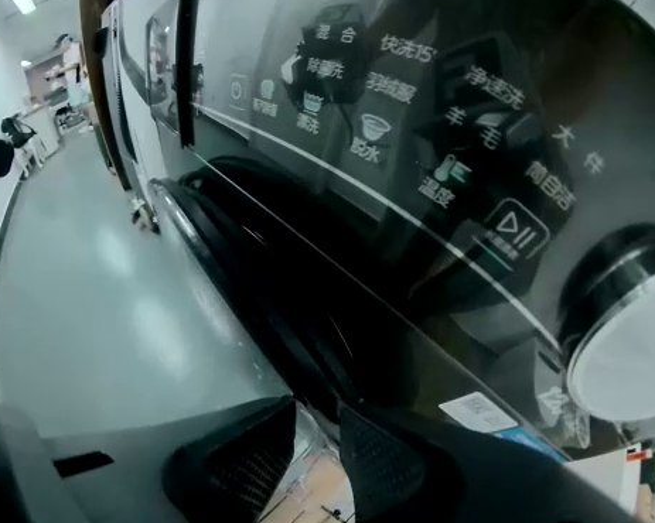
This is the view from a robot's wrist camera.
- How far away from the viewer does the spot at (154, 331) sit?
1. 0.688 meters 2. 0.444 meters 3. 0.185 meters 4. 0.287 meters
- 1
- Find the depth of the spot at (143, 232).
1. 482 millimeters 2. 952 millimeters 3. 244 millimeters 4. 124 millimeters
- 2
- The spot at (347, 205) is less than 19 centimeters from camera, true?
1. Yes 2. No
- 1
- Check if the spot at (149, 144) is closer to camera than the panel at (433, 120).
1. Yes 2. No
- 2
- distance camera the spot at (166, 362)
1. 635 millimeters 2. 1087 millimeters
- 1
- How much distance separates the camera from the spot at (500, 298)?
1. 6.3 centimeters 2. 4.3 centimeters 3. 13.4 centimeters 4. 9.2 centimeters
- 1
